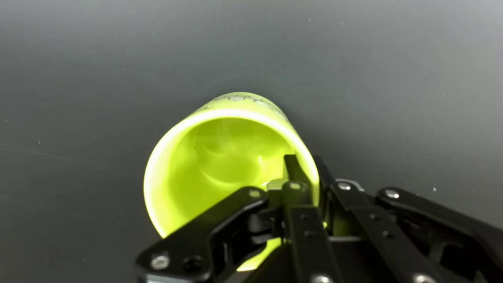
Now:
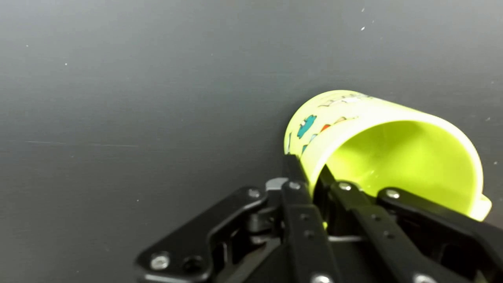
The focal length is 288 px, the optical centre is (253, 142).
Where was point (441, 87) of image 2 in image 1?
hidden
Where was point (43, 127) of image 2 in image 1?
[7, 184]
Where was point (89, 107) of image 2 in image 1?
[53, 177]
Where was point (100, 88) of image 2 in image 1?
[66, 164]
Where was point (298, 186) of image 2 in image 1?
on the gripper
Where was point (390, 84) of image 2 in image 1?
hidden
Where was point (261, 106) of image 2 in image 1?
hidden
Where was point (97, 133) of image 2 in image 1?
[56, 199]
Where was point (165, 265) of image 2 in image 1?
on the gripper
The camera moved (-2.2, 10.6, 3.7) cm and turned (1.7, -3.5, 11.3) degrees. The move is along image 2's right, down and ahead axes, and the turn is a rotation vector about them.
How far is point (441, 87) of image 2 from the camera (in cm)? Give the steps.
Same point in image 1: hidden, so can't triangulate
Depth ≈ 22.6 cm
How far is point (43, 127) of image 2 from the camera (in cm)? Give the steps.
Same point in image 1: (7, 184)
Lens distortion: small
With the camera's turn undone = (7, 184) rotated by (-1.7, 3.5, -11.3) degrees = (47, 234)
Disparity in y = 234 - 127 = 107 px
Pixels from centre = 234 - 142 = 92 px
Depth = (focal length · move down - pixels from centre · move ahead) / disparity = (288 · 10.6 - 92 · 3.7) / 107 = (3052.8 - 340.4) / 107 = 2712.4 / 107 = 25.3 cm
